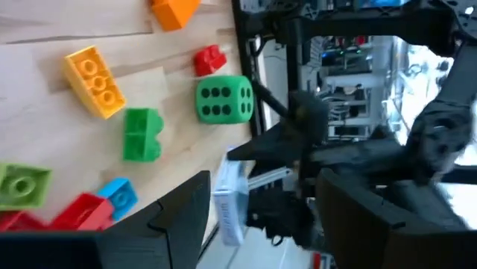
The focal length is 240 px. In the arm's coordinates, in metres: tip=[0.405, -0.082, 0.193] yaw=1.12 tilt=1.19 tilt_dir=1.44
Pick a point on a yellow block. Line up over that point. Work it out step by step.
Yellow block: pixel (88, 74)
Going straight down, the gripper lands at: (15, 156)
Offset right in the picture: about 0.047 m
Offset up in the picture: about 0.072 m
Picture right, in the arm's axes = (cos(yaw), sin(yaw)) = (cos(1.12), sin(1.12)) = (0.436, 0.900)
Picture up, in the arm's axes = (-sin(yaw), cos(yaw)) = (-0.900, 0.436)
Move = offset right * picture right + offset up * picture up = 0.047 * (0.436, 0.900) + 0.072 * (-0.900, 0.436) = (-0.044, 0.074) m
Goal = tip + move = (0.405, -0.082) + (-0.044, 0.074) = (0.361, -0.008) m
Distance to move = sqrt((-0.044)^2 + 0.074^2) = 0.086 m
Lined up before the move (within 0.02 m)? 0.086 >= 0.02, so no
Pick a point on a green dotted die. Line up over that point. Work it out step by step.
Green dotted die: pixel (224, 92)
Going straight down, the gripper lands at: (15, 156)
Offset right in the picture: about 0.251 m
Offset up in the picture: about 0.077 m
Picture right, in the arm's axes = (cos(yaw), sin(yaw)) = (cos(1.12), sin(1.12)) = (0.436, 0.900)
Picture up, in the arm's axes = (-sin(yaw), cos(yaw)) = (-0.900, 0.436)
Move = offset right * picture right + offset up * picture up = 0.251 * (0.436, 0.900) + 0.077 * (-0.900, 0.436) = (0.040, 0.259) m
Goal = tip + move = (0.405, -0.082) + (0.040, 0.259) = (0.445, 0.177) m
Distance to move = sqrt(0.040^2 + 0.259^2) = 0.262 m
Lined up before the move (within 0.02 m)? 0.262 >= 0.02, so no
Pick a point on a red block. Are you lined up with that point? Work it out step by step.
Red block: pixel (209, 58)
Going straight down, the gripper lands at: (15, 156)
Offset right in the picture: about 0.258 m
Offset up in the picture: about 0.136 m
Picture right, in the arm's axes = (cos(yaw), sin(yaw)) = (cos(1.12), sin(1.12)) = (0.436, 0.900)
Picture up, in the arm's axes = (-sin(yaw), cos(yaw)) = (-0.900, 0.436)
Move = offset right * picture right + offset up * picture up = 0.258 * (0.436, 0.900) + 0.136 * (-0.900, 0.436) = (-0.010, 0.291) m
Goal = tip + move = (0.405, -0.082) + (-0.010, 0.291) = (0.395, 0.209) m
Distance to move = sqrt((-0.010)^2 + 0.291^2) = 0.291 m
Lined up (within 0.02 m)? 0.291 >= 0.02, so no
